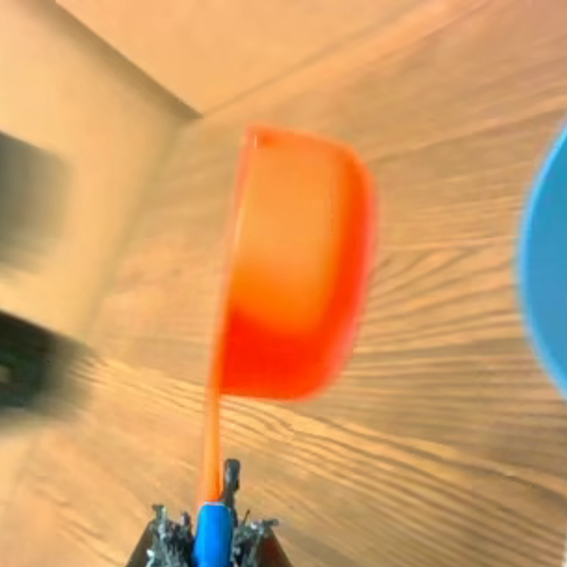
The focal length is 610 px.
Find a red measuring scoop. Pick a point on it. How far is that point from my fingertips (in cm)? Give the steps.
Where the fingertips would meet: pixel (228, 554), depth ≈ 9.5 cm
Red measuring scoop: pixel (302, 231), depth ≈ 11.5 cm
Ahead = object depth - fingertip depth = 11.5 - 9.5 = 2.0 cm
Right of the fingertips ≈ 1.4 cm
Down from the fingertips ≈ -5.4 cm
Distance = √(ahead² + right² + down²) = √(2.0² + 1.4² + (-5.4)²) = 5.9 cm
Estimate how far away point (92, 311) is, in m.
0.870
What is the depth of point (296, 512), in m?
0.377
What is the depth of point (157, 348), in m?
0.644
